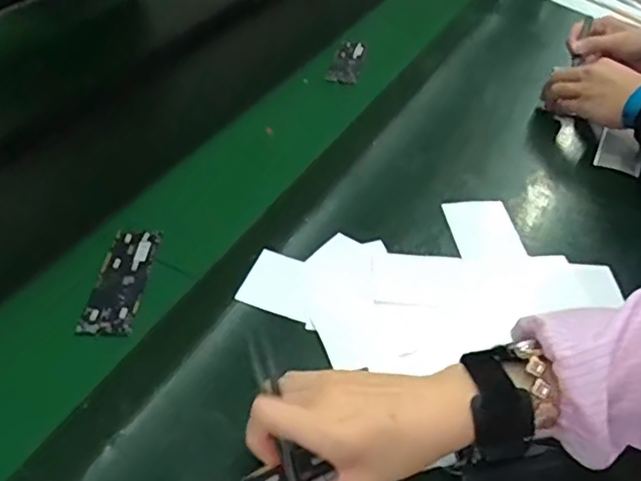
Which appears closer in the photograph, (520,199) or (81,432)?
(81,432)

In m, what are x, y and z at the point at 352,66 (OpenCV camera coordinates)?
(0.044, -0.240, 0.816)

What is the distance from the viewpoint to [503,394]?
0.347 meters

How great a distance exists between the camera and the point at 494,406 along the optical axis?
0.348 meters

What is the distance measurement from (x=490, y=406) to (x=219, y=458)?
18.0cm

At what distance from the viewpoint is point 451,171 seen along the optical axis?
0.635m

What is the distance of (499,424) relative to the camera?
351mm

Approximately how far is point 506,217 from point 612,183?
127mm

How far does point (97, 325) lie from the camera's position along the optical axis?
48.0 centimetres

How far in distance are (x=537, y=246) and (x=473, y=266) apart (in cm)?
7.9

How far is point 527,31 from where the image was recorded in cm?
88.1

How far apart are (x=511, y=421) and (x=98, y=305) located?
33.6cm

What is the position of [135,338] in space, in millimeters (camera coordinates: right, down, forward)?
(-149, 79, 476)

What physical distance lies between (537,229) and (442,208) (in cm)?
9.4

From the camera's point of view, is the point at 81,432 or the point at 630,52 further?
the point at 630,52

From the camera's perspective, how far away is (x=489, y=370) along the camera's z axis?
361 mm

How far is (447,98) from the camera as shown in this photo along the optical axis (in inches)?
29.46

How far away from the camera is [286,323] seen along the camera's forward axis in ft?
1.576

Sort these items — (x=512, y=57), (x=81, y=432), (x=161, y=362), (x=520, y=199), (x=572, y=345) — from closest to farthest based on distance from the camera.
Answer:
(x=572, y=345), (x=81, y=432), (x=161, y=362), (x=520, y=199), (x=512, y=57)

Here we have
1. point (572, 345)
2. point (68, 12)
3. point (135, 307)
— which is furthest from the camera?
point (68, 12)

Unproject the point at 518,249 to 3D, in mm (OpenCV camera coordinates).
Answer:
(187, 9, 557)

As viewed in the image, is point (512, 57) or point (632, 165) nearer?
point (632, 165)

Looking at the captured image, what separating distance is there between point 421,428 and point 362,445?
1.44 inches
